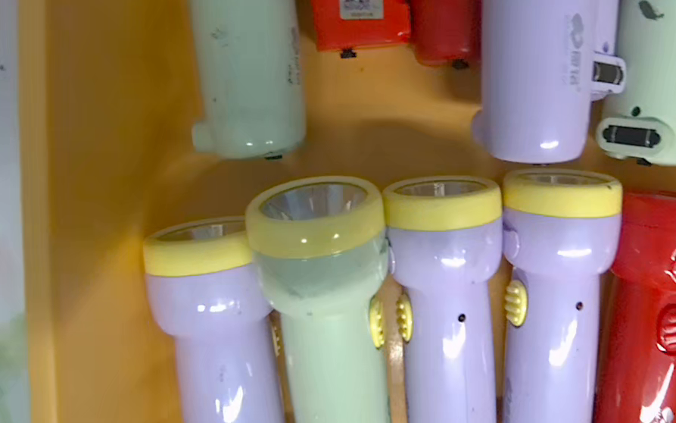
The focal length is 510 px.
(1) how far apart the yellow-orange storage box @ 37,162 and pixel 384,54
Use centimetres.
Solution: about 12.2 centimeters
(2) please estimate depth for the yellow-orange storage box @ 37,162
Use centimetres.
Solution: about 15.3 centimeters
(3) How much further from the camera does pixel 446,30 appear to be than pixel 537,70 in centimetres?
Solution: about 2.9 centimeters
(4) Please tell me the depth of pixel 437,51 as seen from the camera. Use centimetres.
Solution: about 18.0 centimeters
